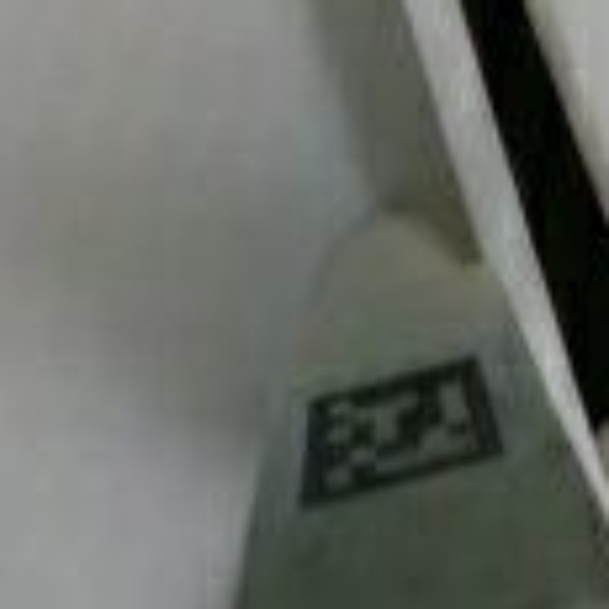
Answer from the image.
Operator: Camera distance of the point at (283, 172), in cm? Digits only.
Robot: 12.3
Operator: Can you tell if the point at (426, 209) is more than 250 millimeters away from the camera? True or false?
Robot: false
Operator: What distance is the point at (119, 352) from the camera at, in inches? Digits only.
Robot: 5.1
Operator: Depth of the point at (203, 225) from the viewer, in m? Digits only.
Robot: 0.126
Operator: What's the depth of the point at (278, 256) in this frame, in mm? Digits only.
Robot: 125
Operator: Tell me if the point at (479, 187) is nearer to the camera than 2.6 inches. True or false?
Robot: false
